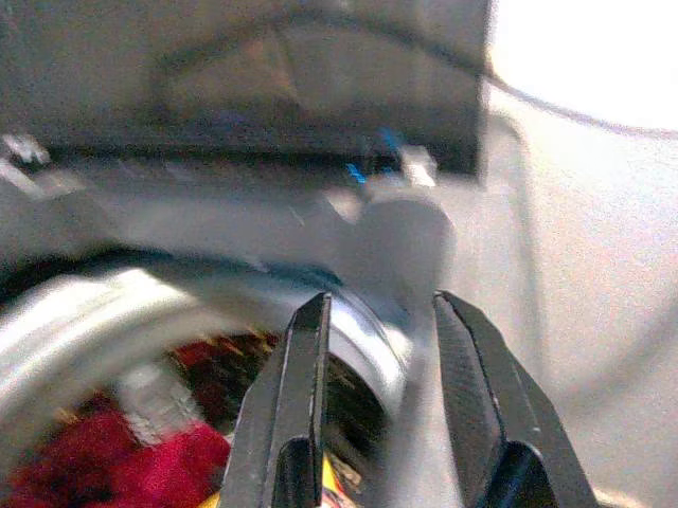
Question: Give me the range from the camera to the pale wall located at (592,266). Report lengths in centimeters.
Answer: The pale wall located at (592,266) is at a depth of 44.1cm.

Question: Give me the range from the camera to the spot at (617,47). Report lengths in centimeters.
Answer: The spot at (617,47) is at a depth of 35.1cm.

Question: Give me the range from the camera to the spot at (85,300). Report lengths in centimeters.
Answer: The spot at (85,300) is at a depth of 42.8cm.

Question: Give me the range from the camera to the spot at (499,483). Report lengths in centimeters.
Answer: The spot at (499,483) is at a depth of 7.2cm.

